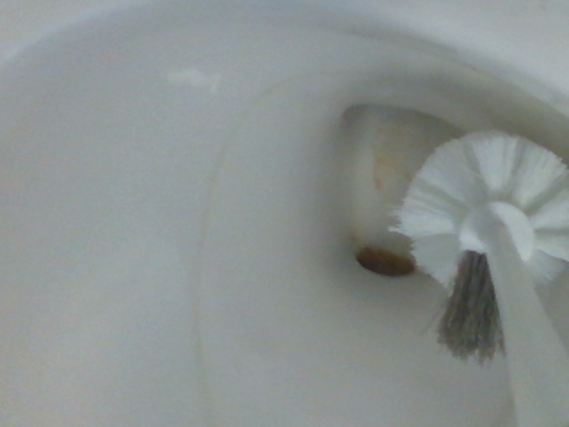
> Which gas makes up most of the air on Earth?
Nitrogen
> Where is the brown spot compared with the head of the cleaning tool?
Just to its left
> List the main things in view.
A white toilet bowl and a toilet brush
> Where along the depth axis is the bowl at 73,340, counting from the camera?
18.4 inches
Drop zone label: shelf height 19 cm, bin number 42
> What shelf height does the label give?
19 cm
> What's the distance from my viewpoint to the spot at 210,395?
20.3 inches
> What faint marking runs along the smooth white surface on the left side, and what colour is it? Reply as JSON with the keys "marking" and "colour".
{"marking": "thin curved line", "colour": "yellowish brown"}
